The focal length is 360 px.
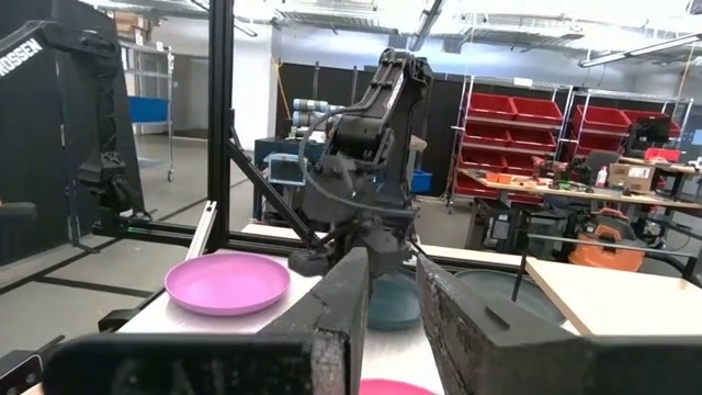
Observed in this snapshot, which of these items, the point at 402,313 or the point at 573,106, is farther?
the point at 573,106

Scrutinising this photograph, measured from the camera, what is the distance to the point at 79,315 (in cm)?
173.6

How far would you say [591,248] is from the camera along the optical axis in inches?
101.12

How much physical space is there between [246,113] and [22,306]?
11.575ft

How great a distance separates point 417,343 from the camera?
49.3 cm

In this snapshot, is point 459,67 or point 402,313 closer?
point 402,313

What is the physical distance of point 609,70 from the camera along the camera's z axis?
14.545 feet

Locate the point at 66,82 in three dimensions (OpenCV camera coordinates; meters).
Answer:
(-1.826, -0.744, 2.241)

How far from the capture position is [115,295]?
1.933 meters

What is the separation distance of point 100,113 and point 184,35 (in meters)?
4.229

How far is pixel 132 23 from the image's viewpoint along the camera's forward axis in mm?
3367

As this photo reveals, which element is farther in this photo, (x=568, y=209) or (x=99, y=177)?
(x=568, y=209)

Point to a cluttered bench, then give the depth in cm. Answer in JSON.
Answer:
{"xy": [548, 180], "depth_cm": 305.8}

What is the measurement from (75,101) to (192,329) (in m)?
2.584

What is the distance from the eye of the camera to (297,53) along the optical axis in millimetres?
4763

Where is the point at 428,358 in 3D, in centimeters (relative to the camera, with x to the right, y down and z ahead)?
(10.0, 21.0, 46.8)

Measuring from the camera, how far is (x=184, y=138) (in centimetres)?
451.5

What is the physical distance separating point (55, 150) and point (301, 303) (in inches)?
115.90
